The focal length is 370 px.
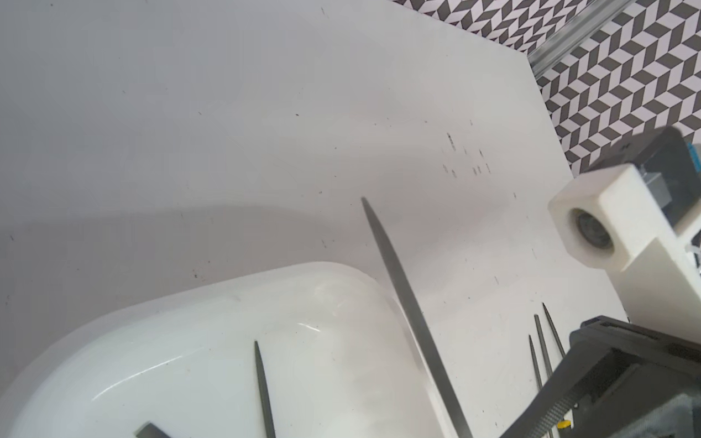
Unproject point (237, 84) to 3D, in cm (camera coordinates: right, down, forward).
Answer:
(-8.0, -9.4, 31.8)

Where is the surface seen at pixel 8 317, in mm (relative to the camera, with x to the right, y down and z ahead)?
(-145, 41, 199)

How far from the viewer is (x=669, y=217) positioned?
111 millimetres

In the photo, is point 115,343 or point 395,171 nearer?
point 115,343

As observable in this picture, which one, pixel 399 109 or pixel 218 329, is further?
pixel 399 109

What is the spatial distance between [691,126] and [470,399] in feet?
1.878

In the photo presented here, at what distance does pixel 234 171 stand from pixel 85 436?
16.0 cm

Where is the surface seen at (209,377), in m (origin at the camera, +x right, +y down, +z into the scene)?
(-0.079, 0.087, 0.233)

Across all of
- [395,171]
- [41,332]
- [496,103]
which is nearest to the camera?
[41,332]

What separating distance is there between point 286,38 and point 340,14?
8.6 centimetres

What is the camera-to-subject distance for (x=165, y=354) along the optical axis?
0.226 metres

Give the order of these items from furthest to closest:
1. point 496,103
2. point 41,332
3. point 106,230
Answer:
1. point 496,103
2. point 106,230
3. point 41,332

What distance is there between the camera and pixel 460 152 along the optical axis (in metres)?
0.455

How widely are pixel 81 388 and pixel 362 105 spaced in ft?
0.965

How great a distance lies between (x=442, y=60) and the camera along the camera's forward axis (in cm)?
50.3

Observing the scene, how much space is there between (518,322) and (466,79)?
0.325 meters

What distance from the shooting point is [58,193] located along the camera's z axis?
0.231 meters

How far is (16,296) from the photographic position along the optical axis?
20.4cm

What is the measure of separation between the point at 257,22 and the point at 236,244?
0.189 meters

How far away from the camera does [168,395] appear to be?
0.221m

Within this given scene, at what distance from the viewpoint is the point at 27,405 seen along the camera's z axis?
0.181 m

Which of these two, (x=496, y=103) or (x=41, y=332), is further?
(x=496, y=103)

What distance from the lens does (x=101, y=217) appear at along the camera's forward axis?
0.236 meters
